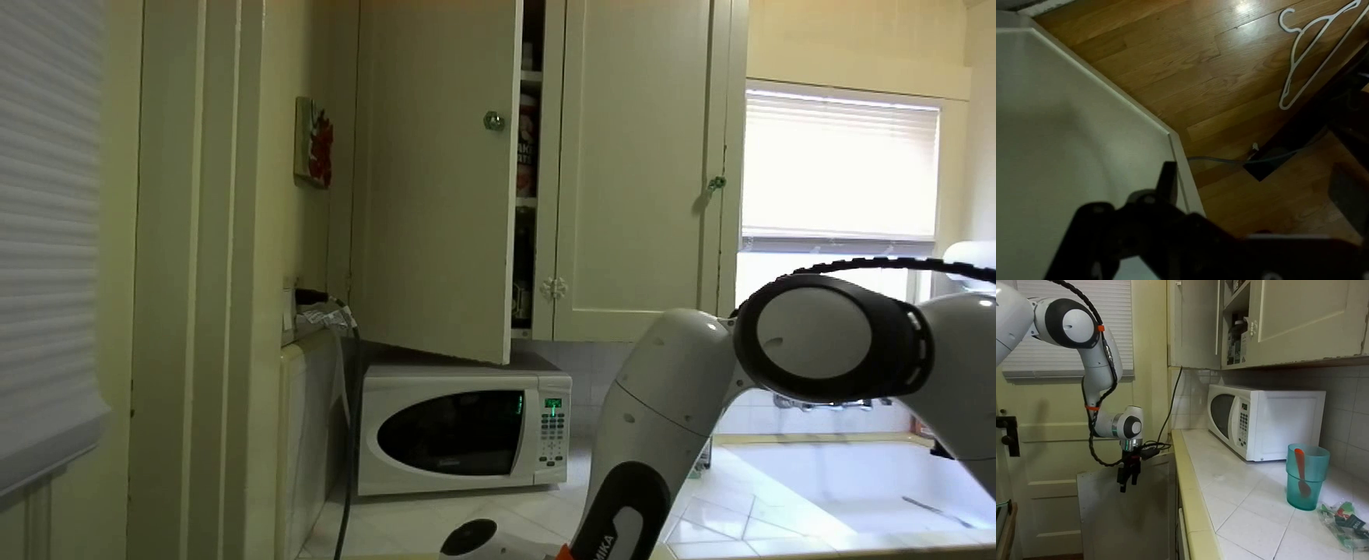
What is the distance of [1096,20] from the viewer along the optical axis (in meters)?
0.789

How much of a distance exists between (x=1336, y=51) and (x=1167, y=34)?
0.545 m

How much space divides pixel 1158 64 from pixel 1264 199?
61.9cm

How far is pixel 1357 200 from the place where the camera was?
129 mm

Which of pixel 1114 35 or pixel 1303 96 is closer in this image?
pixel 1114 35

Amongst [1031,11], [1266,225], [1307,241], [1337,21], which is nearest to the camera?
[1307,241]

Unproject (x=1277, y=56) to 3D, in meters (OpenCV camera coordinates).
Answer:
(0.296, -0.262, 0.879)

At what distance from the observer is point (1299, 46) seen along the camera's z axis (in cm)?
87.7

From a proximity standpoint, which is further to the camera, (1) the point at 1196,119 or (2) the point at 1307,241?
(1) the point at 1196,119

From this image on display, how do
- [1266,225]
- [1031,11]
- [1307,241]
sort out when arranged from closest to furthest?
[1307,241] → [1031,11] → [1266,225]

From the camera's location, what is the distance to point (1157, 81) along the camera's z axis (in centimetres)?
86.2

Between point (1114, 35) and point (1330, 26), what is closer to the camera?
point (1114, 35)

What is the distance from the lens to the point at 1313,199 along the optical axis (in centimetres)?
108.3

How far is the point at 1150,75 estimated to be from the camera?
85.5 centimetres

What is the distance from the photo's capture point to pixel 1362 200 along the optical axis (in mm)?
124

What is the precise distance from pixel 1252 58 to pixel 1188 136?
31.5 centimetres

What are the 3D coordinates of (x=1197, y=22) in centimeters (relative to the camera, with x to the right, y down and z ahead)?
(4.3, -33.6, 82.1)

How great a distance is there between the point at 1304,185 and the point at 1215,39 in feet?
2.080

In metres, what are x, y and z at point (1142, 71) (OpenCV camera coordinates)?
(-0.118, -0.202, 0.848)

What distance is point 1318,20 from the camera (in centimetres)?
85.6

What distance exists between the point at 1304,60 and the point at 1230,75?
9.81 inches

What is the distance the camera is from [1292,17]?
33.33 inches

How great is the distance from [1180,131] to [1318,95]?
43.0cm
